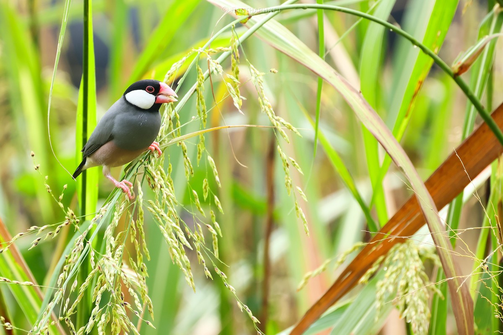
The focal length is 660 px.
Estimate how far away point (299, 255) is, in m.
0.828
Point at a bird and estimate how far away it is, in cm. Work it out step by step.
Pixel: (126, 130)
Edge pixels: (75, 178), (162, 81)
Size in pixels = sqrt((162 - 75)^2 + (178 - 81)^2) = 130 px
Real size: about 12.5 cm
Depth = focal length * real size / size in pixels = 660 * 12.5 / 130 = 63.5 cm
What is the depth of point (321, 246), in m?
0.840
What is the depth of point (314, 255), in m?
0.828
